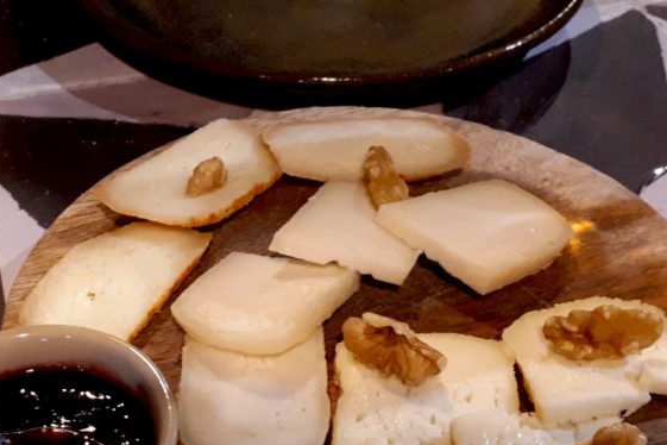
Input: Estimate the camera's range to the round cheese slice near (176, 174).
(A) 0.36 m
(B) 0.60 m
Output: (A)
